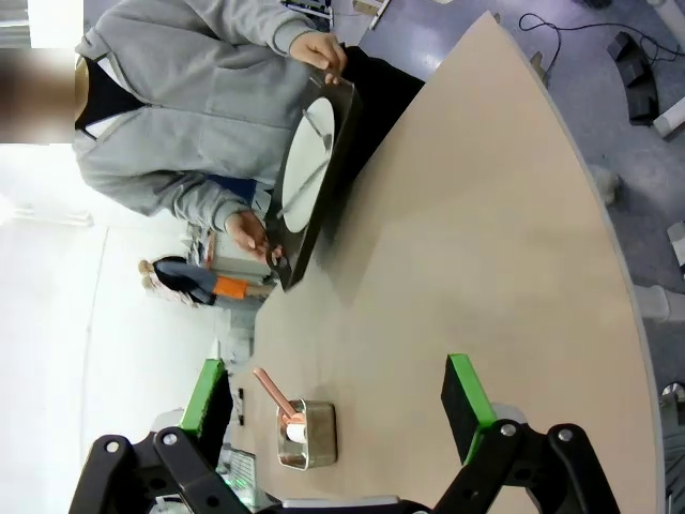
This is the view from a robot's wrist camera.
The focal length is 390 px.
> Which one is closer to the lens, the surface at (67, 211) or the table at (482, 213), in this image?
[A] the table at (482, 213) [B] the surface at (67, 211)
A
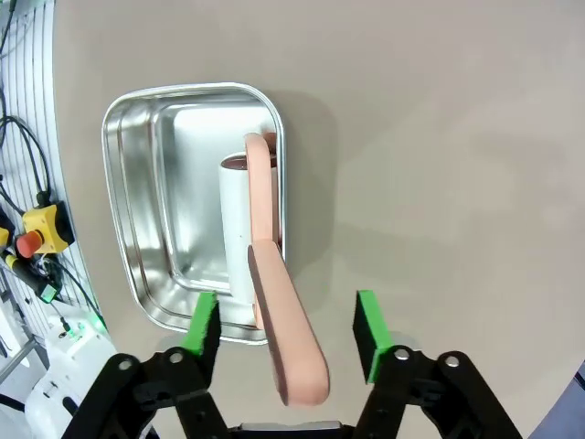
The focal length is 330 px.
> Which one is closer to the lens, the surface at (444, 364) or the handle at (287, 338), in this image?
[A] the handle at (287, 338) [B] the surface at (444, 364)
B
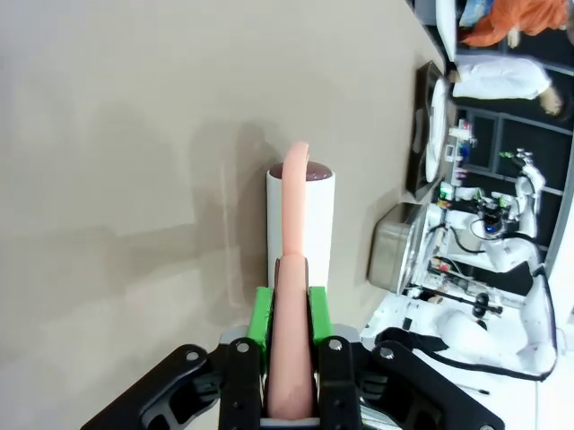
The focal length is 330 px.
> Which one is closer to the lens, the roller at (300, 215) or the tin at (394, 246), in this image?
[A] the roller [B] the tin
A
